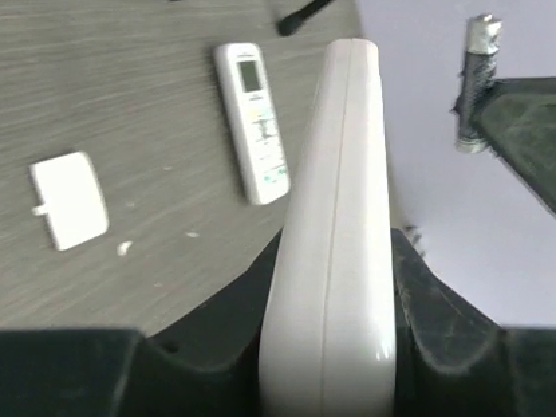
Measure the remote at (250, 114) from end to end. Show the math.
Physical size ≈ 13.2 cm
Endpoints: (234, 43), (271, 201)
Size in the image = √((271 − 234)² + (201 − 43)²) = 162 px
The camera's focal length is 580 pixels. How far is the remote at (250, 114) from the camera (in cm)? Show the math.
Distance = focal length × physical size / size in the image = 580 × 13.2 / 162 = 47.3 cm
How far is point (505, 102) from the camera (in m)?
0.177
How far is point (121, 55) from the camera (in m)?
0.374
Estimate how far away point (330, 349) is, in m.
0.069
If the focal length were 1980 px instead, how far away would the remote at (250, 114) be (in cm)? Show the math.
Distance = focal length × physical size / size in the image = 1980 × 13.2 / 162 = 161.3 cm
